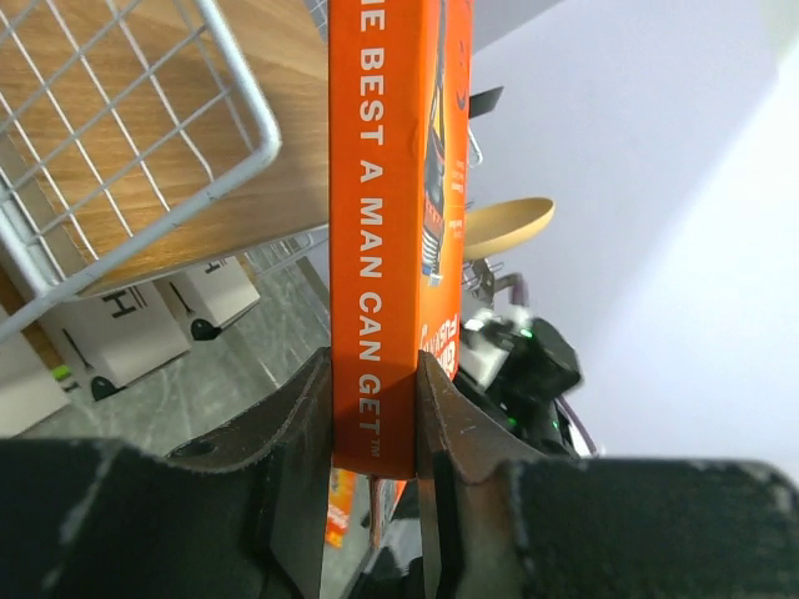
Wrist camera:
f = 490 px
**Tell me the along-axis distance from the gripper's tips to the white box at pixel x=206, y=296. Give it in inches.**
Roughly 5.4 in.

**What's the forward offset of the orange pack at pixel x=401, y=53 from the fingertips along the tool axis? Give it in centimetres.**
Roughly 3.4 cm.

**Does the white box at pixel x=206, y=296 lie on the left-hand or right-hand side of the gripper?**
Left.

